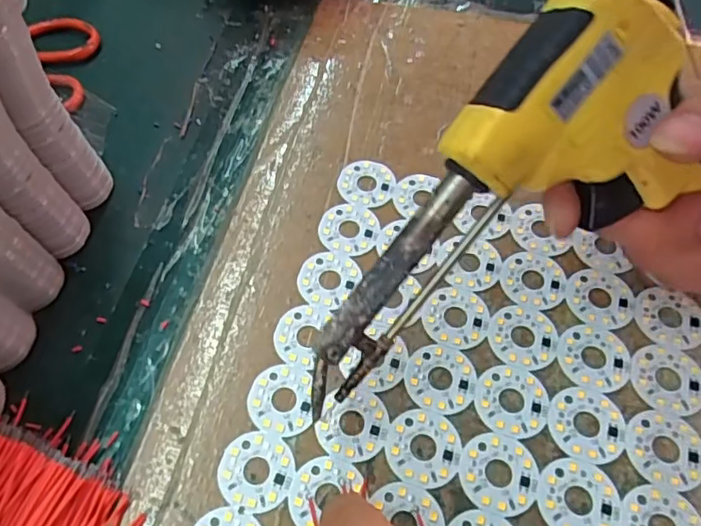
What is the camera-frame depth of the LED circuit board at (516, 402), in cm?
25.2
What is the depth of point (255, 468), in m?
0.238
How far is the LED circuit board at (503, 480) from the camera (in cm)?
23.6
